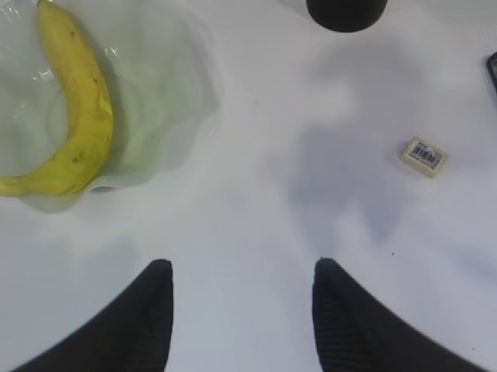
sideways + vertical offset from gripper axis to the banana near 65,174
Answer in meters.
It's 0.13 meters left and 0.03 meters down.
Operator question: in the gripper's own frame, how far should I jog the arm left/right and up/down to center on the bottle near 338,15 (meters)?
You'd move 0.09 meters right and 0.08 meters up.
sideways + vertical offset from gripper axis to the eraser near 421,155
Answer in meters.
Go 0.15 meters right and 0.03 meters down.
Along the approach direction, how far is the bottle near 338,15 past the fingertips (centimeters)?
Looks like 32 centimeters.
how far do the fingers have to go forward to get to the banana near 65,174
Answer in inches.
That'd be 7 inches.
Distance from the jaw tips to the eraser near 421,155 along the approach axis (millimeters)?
Approximately 227 millimeters.
